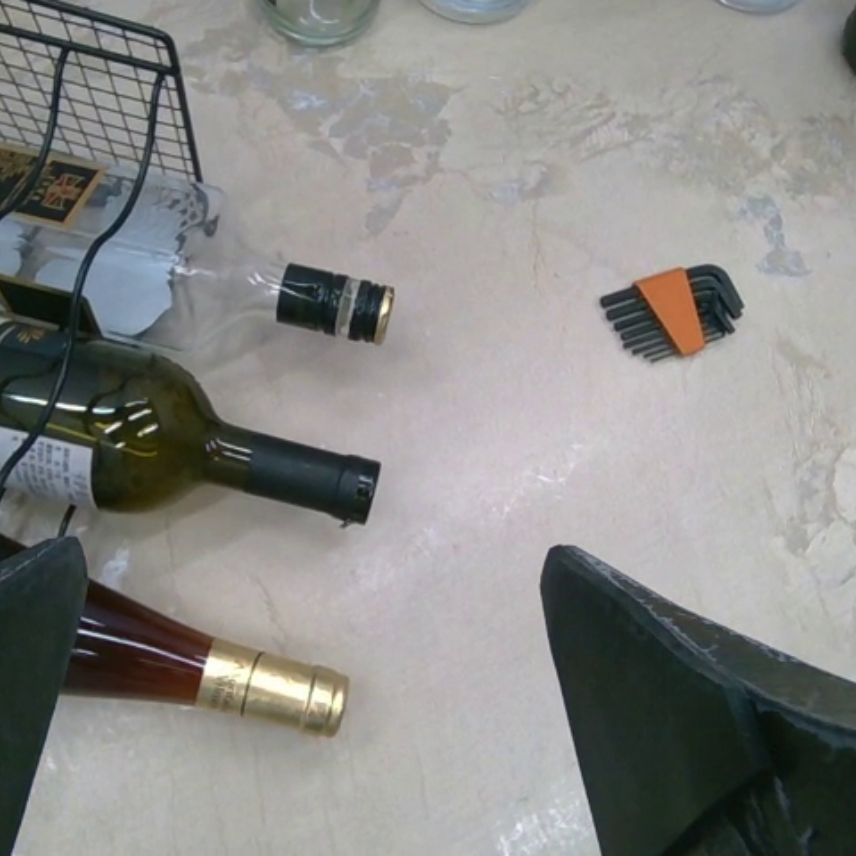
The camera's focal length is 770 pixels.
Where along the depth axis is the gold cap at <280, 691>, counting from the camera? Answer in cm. 32.5cm
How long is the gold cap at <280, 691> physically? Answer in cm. 6.0cm
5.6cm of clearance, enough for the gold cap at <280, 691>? yes
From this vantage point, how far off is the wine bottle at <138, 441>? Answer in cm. 32.3cm
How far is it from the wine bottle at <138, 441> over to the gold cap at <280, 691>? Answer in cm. 12.1cm
